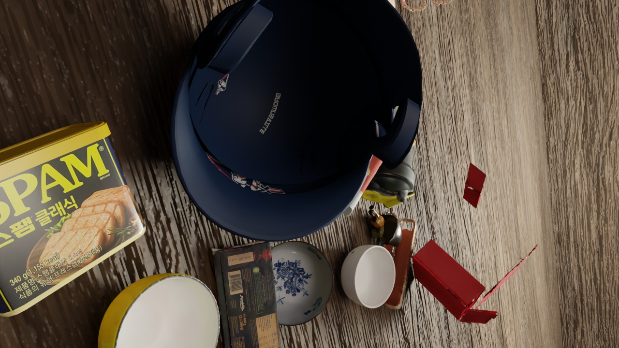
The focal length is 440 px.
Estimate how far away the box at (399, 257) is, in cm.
86.9
